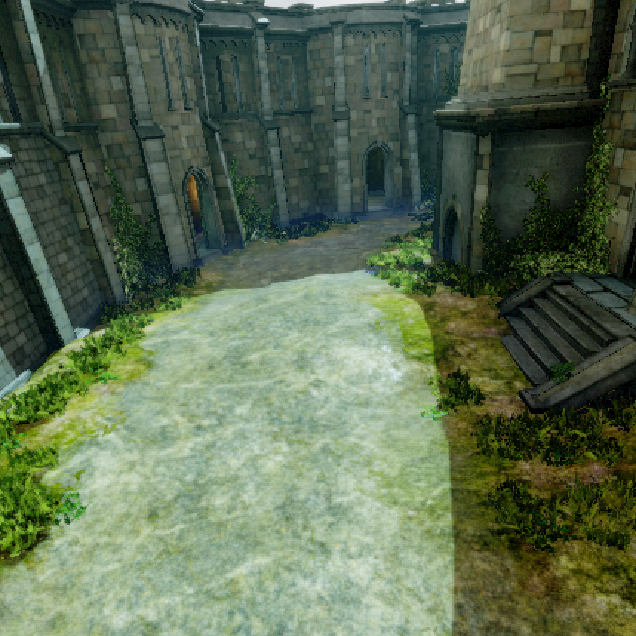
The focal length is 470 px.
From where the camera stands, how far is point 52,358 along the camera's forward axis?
12236mm

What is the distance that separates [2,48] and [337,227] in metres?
16.2

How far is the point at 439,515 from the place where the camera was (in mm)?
6856

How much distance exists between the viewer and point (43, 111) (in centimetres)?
1380

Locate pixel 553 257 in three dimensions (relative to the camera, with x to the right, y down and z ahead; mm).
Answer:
(6494, -1647, 13488)

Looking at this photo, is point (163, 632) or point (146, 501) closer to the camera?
point (163, 632)

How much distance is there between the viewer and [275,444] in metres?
8.53

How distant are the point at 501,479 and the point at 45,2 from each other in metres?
17.8

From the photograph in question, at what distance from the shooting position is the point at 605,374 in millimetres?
8731

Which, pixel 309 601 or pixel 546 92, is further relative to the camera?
pixel 546 92

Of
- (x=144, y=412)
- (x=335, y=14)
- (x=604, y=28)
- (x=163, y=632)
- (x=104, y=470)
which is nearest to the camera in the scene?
(x=163, y=632)

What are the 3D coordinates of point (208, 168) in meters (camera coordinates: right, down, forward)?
(-4.98, -6.69, 21.54)

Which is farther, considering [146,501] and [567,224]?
[567,224]

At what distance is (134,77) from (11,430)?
13849 mm

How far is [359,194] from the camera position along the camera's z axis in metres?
28.0

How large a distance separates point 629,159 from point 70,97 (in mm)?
16574

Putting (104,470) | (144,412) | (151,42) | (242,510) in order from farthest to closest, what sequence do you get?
(151,42), (144,412), (104,470), (242,510)

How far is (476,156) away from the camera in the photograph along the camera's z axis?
533 inches

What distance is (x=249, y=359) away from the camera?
1101 centimetres

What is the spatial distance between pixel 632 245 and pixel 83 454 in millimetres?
12866

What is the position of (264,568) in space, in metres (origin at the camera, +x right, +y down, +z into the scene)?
(-0.72, 3.34, 6.13)

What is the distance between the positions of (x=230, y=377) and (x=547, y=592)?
697 centimetres

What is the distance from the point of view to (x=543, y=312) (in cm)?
1162
